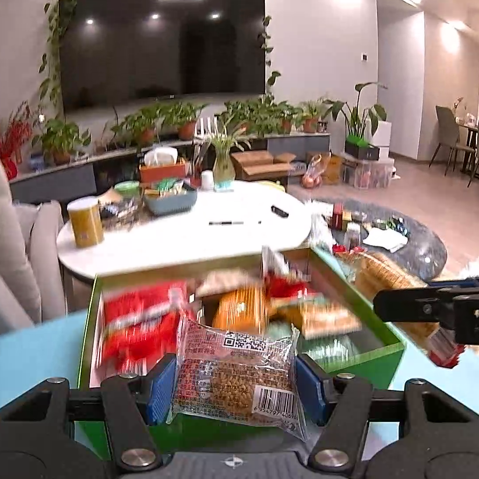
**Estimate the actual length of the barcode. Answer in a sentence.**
The overall length of the barcode works out to 1.8 cm.

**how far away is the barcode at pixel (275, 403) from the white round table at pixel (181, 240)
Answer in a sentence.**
A string stretched from the white round table to the barcode would measure 72.4 cm.

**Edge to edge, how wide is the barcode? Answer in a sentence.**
Side to side, the width of the barcode is about 1.2 cm.

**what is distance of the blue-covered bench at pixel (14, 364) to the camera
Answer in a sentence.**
The z-distance from the camera to the blue-covered bench is 33.0 cm.

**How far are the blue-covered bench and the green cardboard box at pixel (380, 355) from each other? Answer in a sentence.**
The blue-covered bench and the green cardboard box are 39.8 cm apart.

